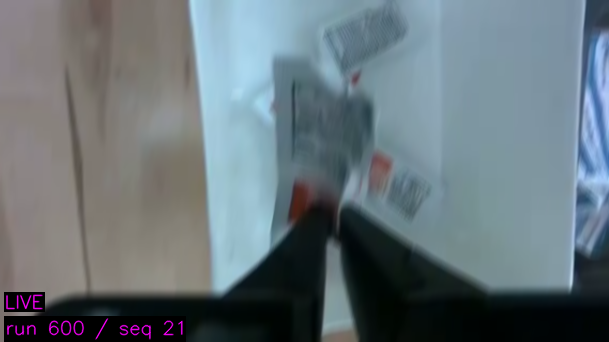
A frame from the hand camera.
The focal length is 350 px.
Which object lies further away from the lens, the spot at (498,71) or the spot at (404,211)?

The spot at (404,211).

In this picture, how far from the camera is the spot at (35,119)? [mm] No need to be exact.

162 mm.

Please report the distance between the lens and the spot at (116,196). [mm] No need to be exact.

173 mm.

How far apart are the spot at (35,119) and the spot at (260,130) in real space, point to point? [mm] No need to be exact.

105 mm.

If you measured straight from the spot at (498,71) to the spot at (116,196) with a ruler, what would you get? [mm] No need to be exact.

190 mm.

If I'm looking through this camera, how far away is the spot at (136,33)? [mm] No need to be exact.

164 mm.

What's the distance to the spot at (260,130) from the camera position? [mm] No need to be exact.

176 mm.

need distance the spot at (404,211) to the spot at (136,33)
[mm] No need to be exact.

165 mm.

